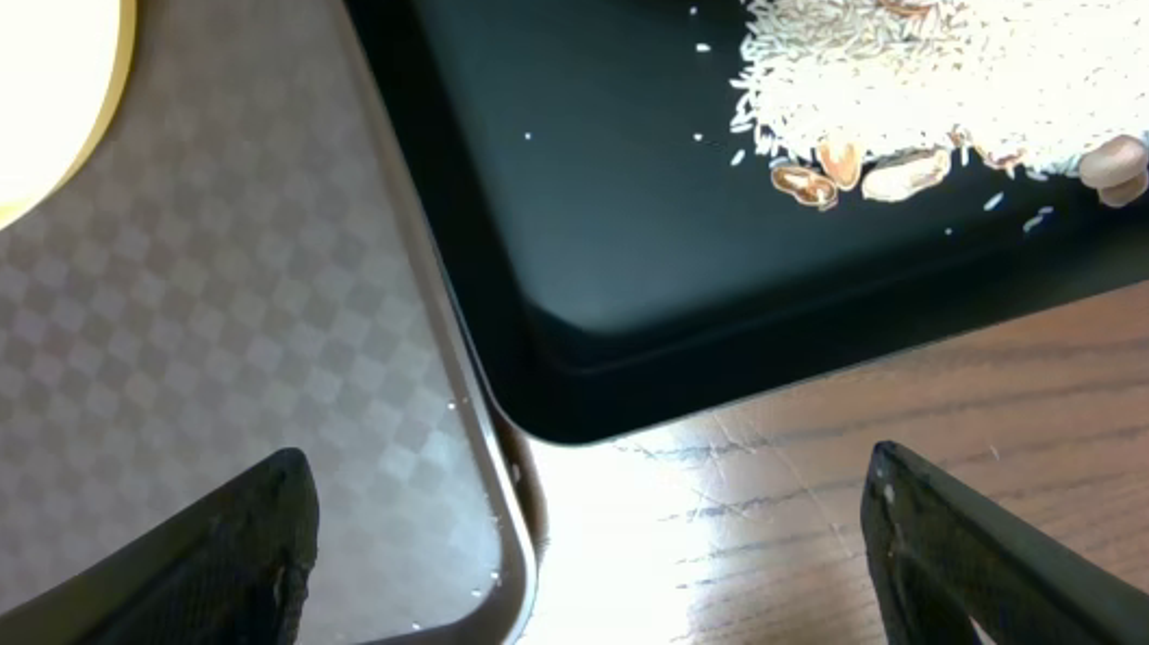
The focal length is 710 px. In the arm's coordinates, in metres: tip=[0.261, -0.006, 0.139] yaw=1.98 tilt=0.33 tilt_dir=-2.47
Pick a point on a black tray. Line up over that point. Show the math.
Black tray: pixel (665, 294)
Going straight down, the gripper lands at: (617, 305)
Error right in the image ≈ 0.017 m
Error up in the image ≈ 0.004 m
Image right, in the arm's axes = (cos(yaw), sin(yaw)) = (cos(1.98), sin(1.98)) = (-0.398, 0.917)
Image up, in the arm's axes = (-sin(yaw), cos(yaw)) = (-0.917, -0.398)
Move = error right * image right + error up * image up = 0.017 * (-0.398, 0.917) + 0.004 * (-0.917, -0.398) = (-0.010, 0.014) m
New position = tip + move = (0.261, -0.006) + (-0.010, 0.014) = (0.251, 0.008) m
Distance to move = sqrt((-0.010)^2 + 0.014^2) = 0.017 m
Lined up before the move (within 0.02 m)? 0.017 < 0.02, so yes
